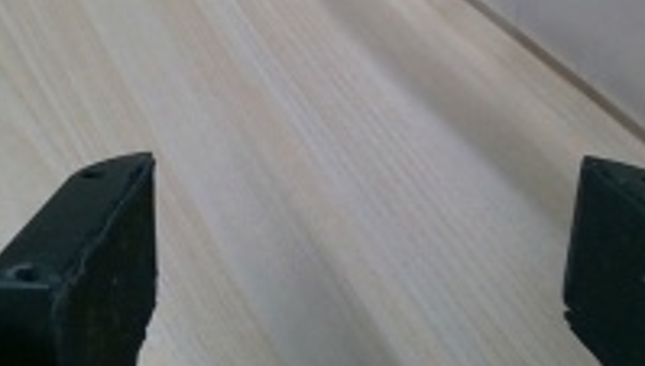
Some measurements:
Prompt: Length of the straight line joining the point at [481, 37] and the point at [523, 186], in mm? A rough figure will do. Digits only.
Response: 48

Prompt: What is the distance between the point at [549, 79] and the point at [115, 338], measured point to point, in mm? A rough figure will do. Digits only.
Response: 141

Prompt: In terms of distance to the camera, which is greater: the point at [435, 351] or the point at [481, 37]?
Response: point at [481, 37]

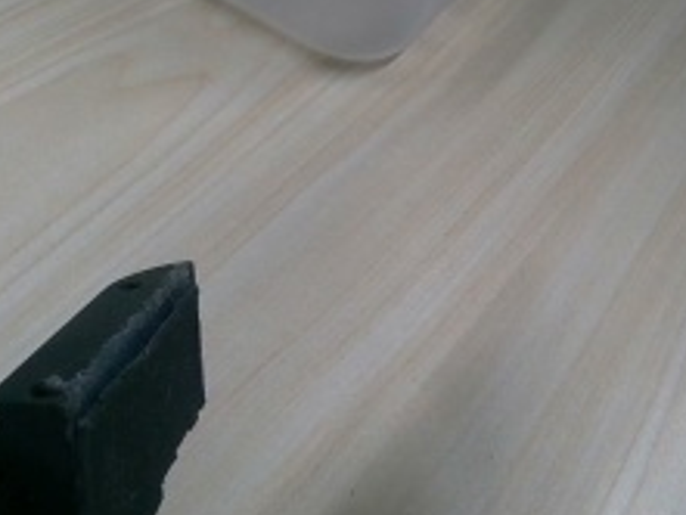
Prompt: Length of the straight line joining the point at [417, 311] and the point at [169, 407], in mm? A rough figure will do. Digits only.
Response: 93

Prompt: What is the distance between the point at [234, 494] and the point at [178, 181], measured point to point, in mm? A rough figure will do. Digits only.
Response: 81

Prompt: In terms of distance to the camera, which is greater: the point at [634, 280] or the point at [398, 407]?
Response: point at [634, 280]

